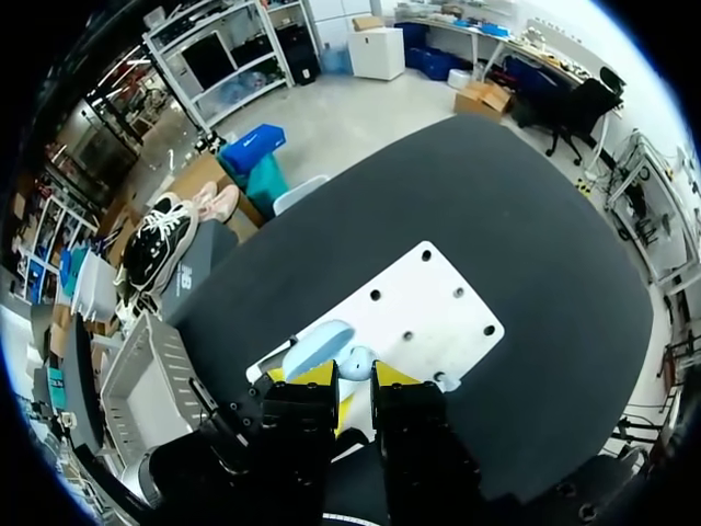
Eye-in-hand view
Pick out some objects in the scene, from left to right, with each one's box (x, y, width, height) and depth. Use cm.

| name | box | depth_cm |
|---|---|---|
| gray shoe box | [161, 220, 78, 102] | 53.2 |
| pink shoe | [192, 182, 26, 28] | 71.0 |
| pink shoe | [199, 185, 41, 37] | 66.0 |
| blue box | [219, 124, 67, 50] | 97.1 |
| white board with holes | [246, 241, 259, 198] | 25.8 |

